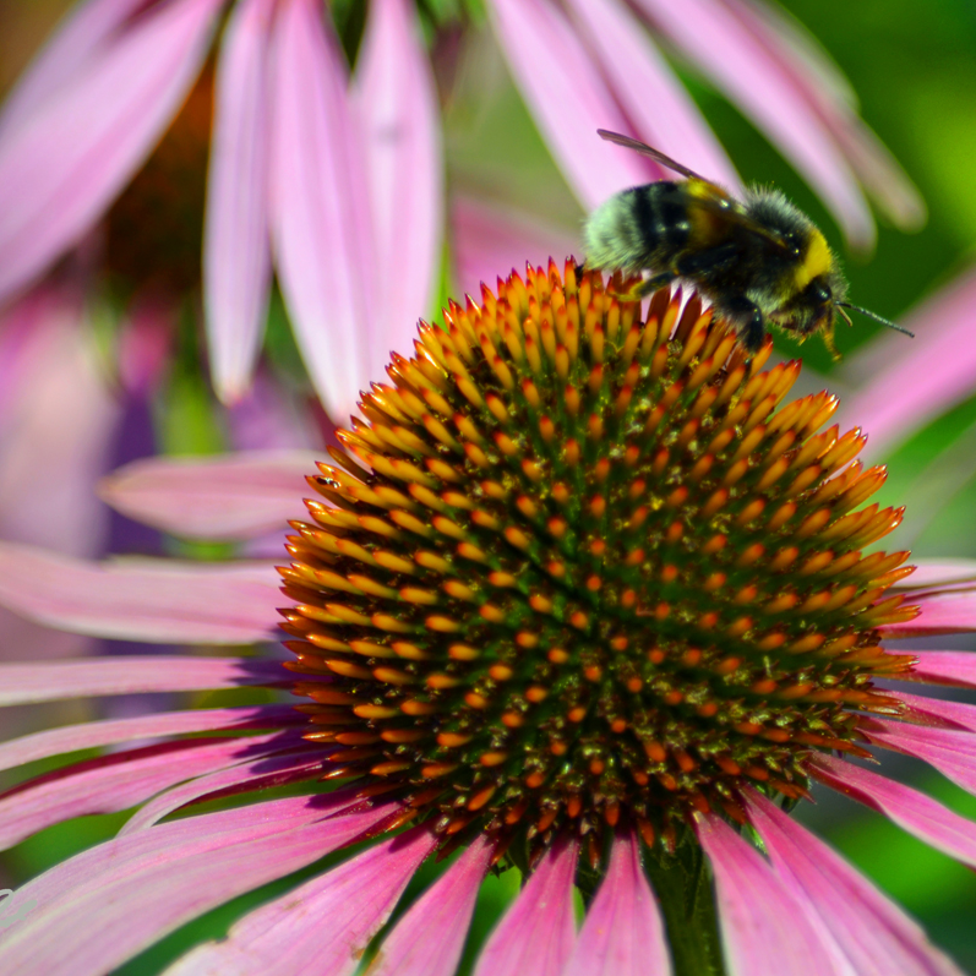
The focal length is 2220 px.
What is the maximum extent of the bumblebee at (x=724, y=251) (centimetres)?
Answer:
2.1 centimeters
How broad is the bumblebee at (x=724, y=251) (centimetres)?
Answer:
0.7 centimeters
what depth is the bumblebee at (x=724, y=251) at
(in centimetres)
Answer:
13.7 centimeters
